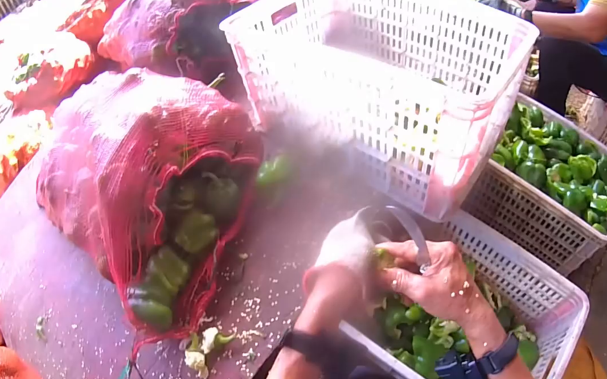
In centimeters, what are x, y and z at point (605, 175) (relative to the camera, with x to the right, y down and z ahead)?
(80.4, -8.5, 68.8)

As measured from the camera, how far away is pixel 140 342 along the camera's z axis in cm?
48.5

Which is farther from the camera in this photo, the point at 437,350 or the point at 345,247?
the point at 437,350

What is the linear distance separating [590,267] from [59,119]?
1.575 metres

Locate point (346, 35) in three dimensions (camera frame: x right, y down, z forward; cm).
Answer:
(10.2, -40.8, 85.3)

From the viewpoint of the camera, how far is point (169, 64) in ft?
3.006

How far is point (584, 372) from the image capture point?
0.612m

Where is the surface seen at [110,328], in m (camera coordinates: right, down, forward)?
(-0.397, 0.257, 0.588)

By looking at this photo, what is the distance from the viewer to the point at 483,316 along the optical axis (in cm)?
32.7

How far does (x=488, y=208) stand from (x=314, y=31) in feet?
2.137

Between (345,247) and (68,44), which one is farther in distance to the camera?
(68,44)

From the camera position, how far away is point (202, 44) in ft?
3.015

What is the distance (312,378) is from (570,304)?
599 mm

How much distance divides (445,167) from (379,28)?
0.446m

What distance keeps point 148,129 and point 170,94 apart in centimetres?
11.0

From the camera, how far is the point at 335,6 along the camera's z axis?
2.627 feet

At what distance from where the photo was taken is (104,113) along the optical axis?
1.985 ft

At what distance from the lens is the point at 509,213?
2.663ft

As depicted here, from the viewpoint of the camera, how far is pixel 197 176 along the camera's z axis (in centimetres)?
65.3

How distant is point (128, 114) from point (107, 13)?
4.236ft

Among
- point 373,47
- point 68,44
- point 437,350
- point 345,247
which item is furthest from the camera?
point 68,44

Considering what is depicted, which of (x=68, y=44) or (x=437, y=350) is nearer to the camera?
(x=437, y=350)

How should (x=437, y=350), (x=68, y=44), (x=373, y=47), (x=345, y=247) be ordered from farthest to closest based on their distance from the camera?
(x=68, y=44), (x=373, y=47), (x=437, y=350), (x=345, y=247)
